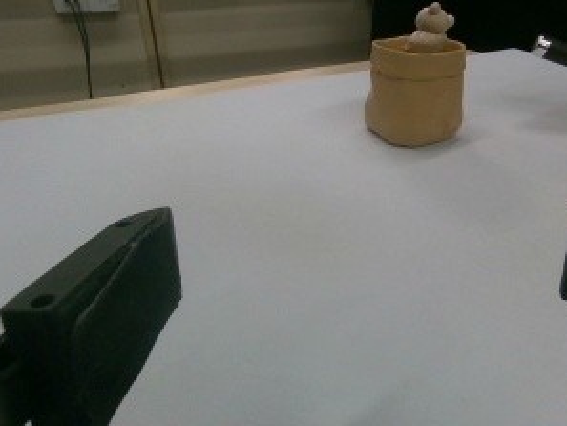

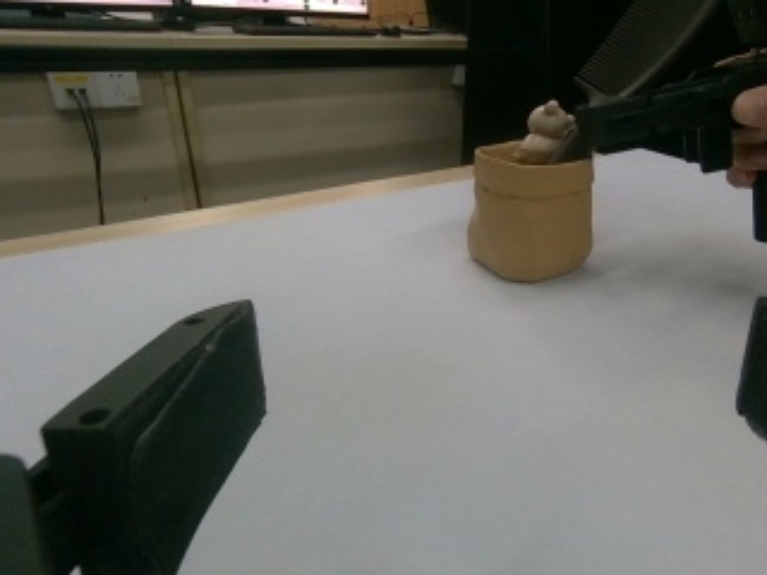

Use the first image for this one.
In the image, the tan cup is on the right.
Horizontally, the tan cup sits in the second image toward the right.
